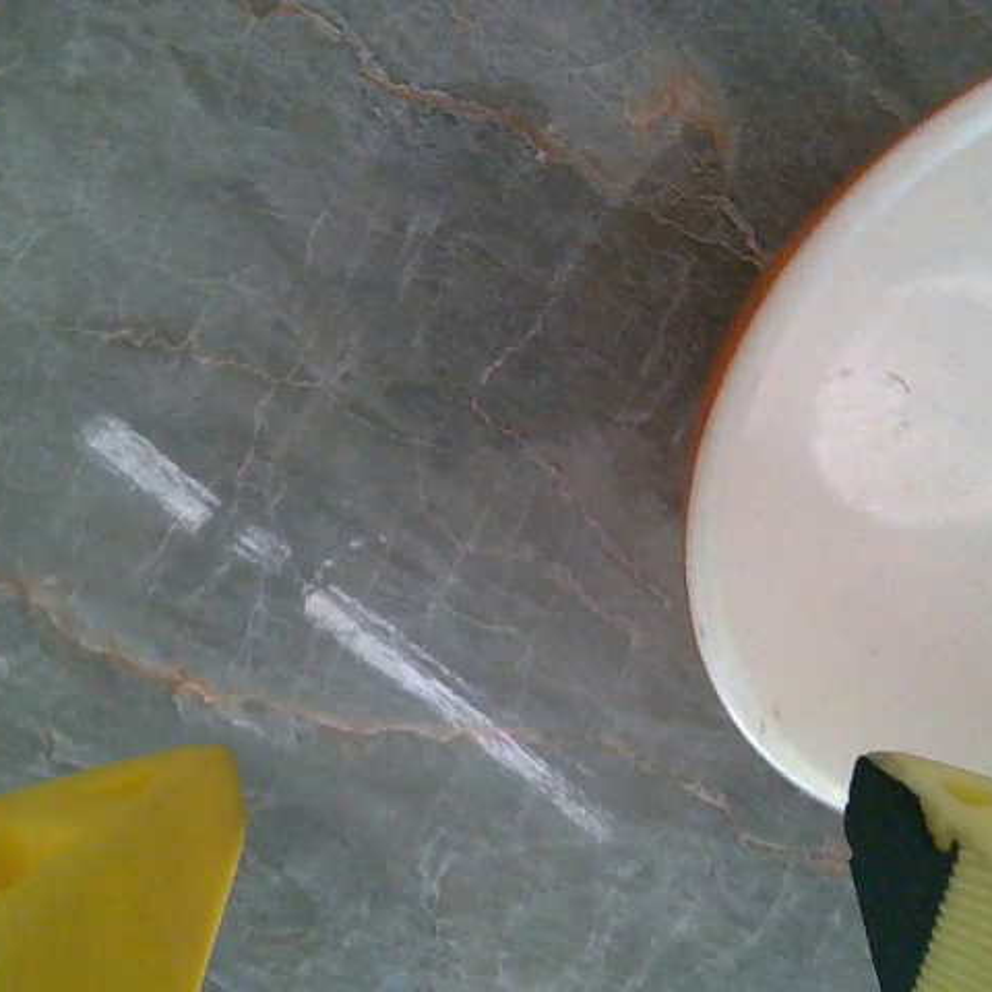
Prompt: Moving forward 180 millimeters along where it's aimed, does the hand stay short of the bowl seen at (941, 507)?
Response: No

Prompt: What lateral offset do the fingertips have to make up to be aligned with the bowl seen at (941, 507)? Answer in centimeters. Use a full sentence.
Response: Centering the tool tip on the bowl seen at (941, 507) calls for a sideways translation of 8.0 centimeters to the right.

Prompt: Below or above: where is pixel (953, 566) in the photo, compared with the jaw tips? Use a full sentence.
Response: In the photo, pixel (953, 566) is above the jaw tips.

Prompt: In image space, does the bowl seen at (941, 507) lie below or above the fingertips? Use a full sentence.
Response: The bowl seen at (941, 507) appears above the fingertips in the 2D image.

